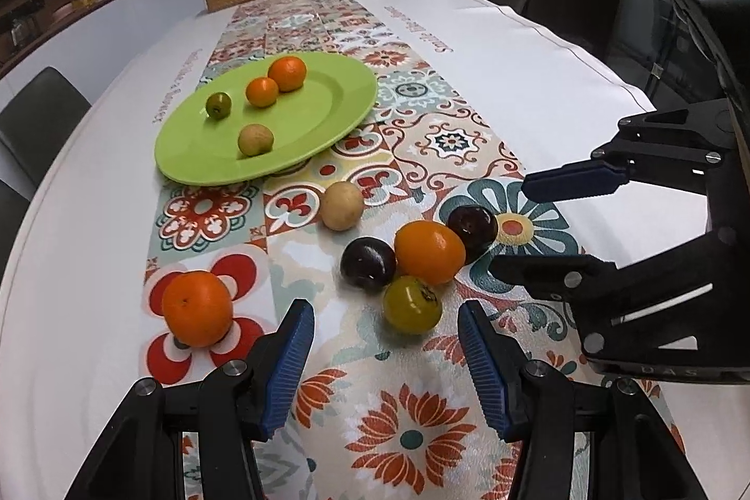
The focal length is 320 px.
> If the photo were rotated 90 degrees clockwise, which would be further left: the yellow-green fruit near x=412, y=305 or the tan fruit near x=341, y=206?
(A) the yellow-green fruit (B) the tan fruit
A
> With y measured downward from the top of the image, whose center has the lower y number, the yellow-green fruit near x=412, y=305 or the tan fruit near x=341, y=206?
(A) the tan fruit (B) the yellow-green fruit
A
